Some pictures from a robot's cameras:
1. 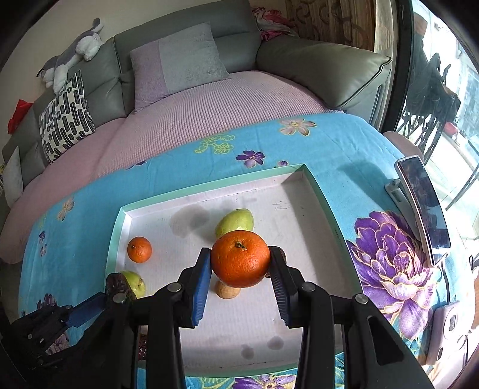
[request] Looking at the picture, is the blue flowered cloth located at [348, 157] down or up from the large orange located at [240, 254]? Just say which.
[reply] up
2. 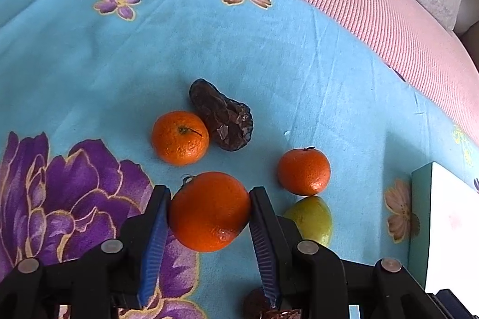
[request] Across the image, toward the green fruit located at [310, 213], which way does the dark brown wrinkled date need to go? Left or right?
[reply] right
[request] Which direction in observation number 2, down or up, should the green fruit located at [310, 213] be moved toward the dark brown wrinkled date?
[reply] up
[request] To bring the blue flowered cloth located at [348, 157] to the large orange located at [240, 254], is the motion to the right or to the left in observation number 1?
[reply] left
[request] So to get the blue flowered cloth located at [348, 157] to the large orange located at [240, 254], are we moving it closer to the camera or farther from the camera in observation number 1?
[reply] closer
